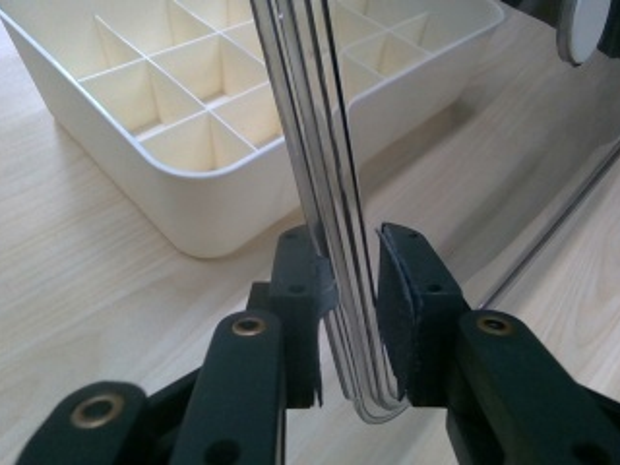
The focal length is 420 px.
Of point (14,394) and point (570,309), the one nearer the lens is point (14,394).
The segment joining point (493,169) and point (194,78) has a length of 231 mm.
The distance between the lens and point (241,20) is 356 mm.
Going straight from point (14,394) to point (570,309) covers 298 mm.
Seen from the camera, point (194,78) lies further off than point (62,258) by about 72 mm.
Between point (221,216) and point (493,169), the lens is nearest to point (221,216).
